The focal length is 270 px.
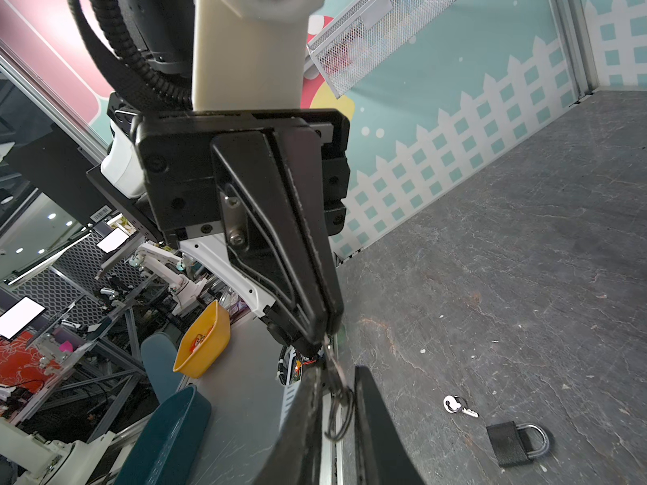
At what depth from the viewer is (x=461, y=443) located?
29.8 centimetres

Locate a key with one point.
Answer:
(331, 355)

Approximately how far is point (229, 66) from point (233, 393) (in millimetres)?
678

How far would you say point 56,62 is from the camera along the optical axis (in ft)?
2.019

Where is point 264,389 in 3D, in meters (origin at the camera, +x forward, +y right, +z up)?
(0.579, -0.121, -0.284)

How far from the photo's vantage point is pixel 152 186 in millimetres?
116

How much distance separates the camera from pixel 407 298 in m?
0.495

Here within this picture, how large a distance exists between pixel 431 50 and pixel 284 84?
24.76 inches

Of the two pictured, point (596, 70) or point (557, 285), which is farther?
point (596, 70)

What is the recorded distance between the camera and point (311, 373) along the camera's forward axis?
0.293ft

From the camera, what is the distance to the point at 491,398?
30.7 cm

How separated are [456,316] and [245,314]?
69.4 cm

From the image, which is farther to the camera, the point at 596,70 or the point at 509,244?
the point at 596,70

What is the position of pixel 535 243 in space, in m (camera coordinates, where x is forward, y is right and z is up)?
(0.398, 0.325, -0.001)

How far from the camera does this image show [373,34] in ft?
1.517

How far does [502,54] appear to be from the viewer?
583mm

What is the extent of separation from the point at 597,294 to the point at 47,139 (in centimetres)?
115.5

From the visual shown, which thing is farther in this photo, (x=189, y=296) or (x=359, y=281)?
(x=189, y=296)
